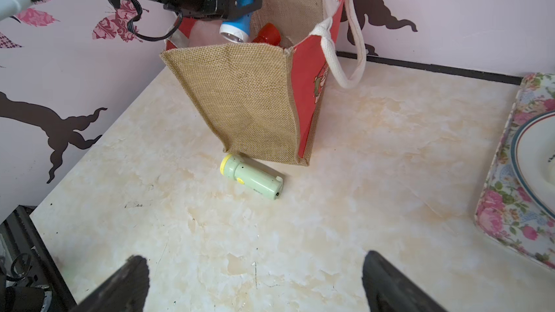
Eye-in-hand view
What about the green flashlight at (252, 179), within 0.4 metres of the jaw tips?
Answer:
yes
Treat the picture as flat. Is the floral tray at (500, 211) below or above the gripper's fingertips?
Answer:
In the picture, the floral tray at (500, 211) is above the gripper's fingertips.
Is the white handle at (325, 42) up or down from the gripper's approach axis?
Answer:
For pointing at the white handle at (325, 42), the required vertical shift in the tool frame is up.
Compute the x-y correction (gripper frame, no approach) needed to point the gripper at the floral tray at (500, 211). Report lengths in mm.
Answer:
To center the floral tray at (500, 211) on the tool axis, the gripper moves 335 millimetres to the right and 128 millimetres down.
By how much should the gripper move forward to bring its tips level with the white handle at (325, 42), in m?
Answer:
Around 0.205 metres forward.
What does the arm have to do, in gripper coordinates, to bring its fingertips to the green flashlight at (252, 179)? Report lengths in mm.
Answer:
Move 8 millimetres to the left, 147 millimetres down and 267 millimetres forward.
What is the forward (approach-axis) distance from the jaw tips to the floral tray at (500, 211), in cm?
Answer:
I'd say 17.0 centimetres.
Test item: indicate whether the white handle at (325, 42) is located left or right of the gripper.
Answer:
Hmm, right.
